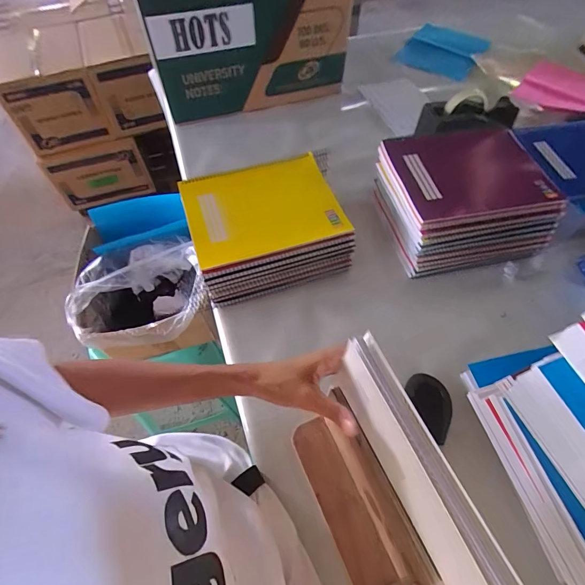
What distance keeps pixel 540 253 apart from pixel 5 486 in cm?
75.4

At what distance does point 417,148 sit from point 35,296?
1544mm

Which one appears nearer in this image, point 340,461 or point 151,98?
point 340,461

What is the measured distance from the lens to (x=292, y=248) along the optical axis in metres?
0.546

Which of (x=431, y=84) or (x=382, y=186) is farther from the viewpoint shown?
(x=431, y=84)

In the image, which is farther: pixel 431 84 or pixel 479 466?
pixel 431 84

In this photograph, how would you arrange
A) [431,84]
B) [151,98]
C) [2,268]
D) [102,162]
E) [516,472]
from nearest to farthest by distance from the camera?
[516,472], [431,84], [151,98], [102,162], [2,268]

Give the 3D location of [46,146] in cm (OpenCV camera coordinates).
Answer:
(-88.6, -52.6, 128.1)

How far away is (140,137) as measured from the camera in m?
1.418

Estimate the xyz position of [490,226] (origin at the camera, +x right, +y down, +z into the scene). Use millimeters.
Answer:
(309, -103, 555)

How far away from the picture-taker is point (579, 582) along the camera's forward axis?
34.4cm

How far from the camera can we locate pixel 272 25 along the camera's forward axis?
0.719 metres

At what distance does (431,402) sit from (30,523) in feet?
1.460

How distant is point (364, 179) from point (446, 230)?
0.219 meters

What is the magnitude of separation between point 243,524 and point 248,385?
12.3 cm

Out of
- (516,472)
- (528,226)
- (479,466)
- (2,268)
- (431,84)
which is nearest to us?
(516,472)

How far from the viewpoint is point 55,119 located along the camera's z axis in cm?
121.1

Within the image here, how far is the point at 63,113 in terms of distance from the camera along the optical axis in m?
1.197

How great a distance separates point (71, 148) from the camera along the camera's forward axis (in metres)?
1.312

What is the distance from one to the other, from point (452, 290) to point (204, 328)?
513 millimetres

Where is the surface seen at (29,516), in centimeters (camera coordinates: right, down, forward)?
(-12.4, 10.6, 16.8)

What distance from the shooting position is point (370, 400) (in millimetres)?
344

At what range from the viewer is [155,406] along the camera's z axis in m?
0.378
